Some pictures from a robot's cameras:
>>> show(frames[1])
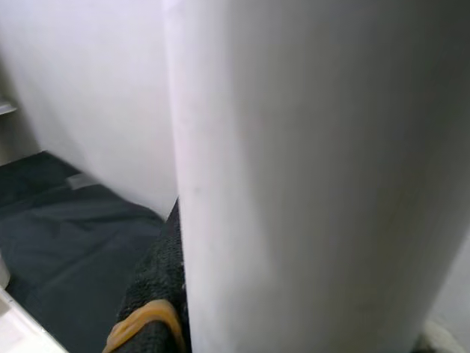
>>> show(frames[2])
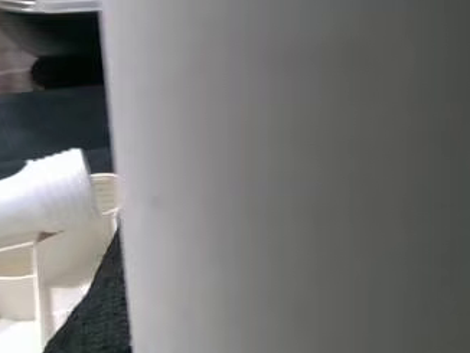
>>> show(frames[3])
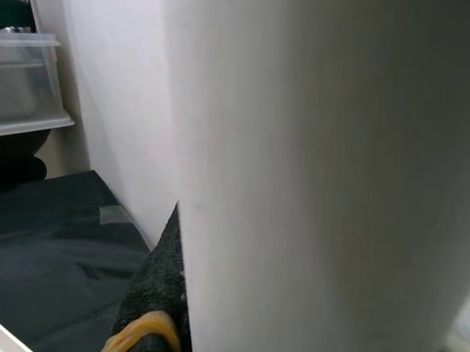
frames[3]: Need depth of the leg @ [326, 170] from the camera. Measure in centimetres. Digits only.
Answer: 4.6
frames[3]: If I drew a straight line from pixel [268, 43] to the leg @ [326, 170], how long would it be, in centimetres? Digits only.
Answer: 1.9
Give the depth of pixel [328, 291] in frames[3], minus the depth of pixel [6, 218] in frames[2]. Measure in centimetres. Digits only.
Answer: -23.8
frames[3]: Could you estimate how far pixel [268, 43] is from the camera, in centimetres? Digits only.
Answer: 4.0
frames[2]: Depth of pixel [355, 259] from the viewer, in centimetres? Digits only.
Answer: 4.9
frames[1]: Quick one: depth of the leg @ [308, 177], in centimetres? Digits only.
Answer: 4.4
